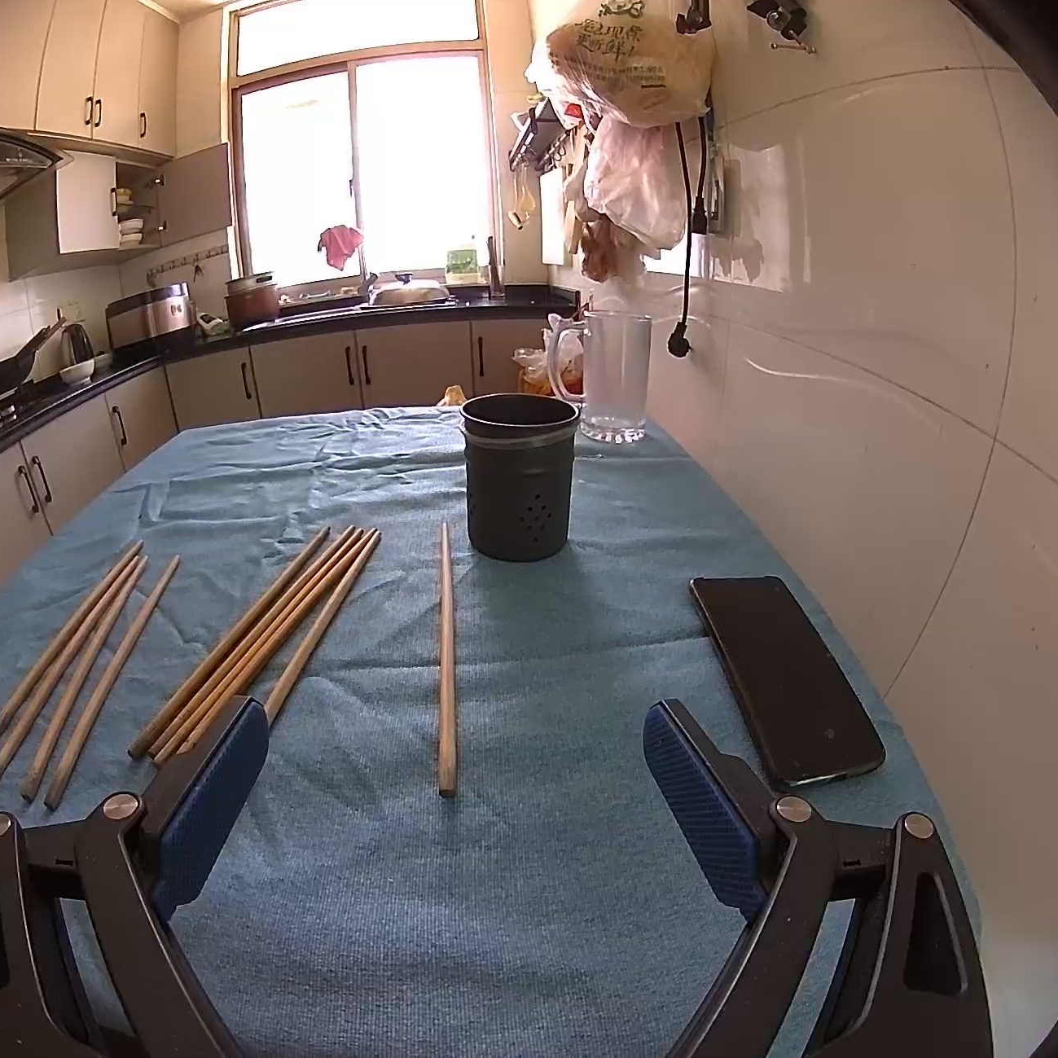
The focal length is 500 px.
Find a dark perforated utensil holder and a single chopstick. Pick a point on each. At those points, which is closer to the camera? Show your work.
Dark perforated utensil holder: pixel (520, 480), depth ≈ 31.6 cm
Single chopstick: pixel (446, 660), depth ≈ 26.2 cm
Compare the depths: 26.2 < 31.6
Closer to the camera: single chopstick
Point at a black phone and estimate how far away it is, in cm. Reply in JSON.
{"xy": [783, 676], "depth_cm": 22.7}
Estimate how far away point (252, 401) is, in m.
1.568
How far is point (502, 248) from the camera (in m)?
1.705
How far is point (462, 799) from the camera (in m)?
0.197
